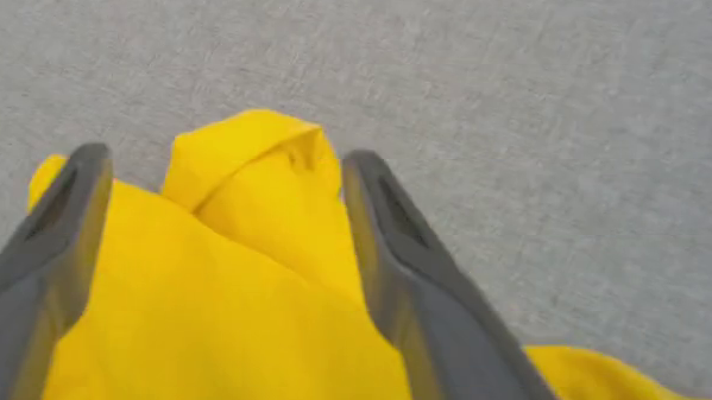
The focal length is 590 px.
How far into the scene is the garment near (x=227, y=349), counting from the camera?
approx. 16.9 cm
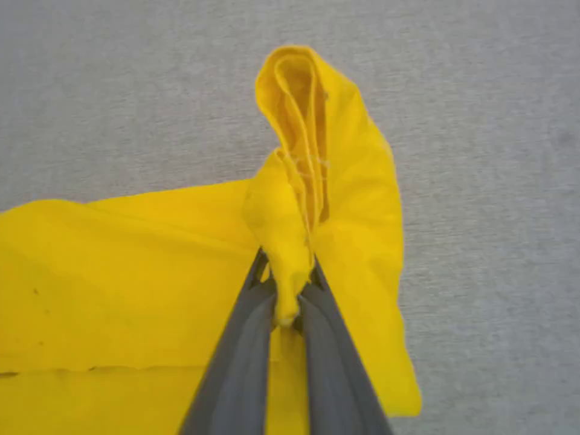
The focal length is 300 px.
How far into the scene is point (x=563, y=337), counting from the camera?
approx. 13.9 cm
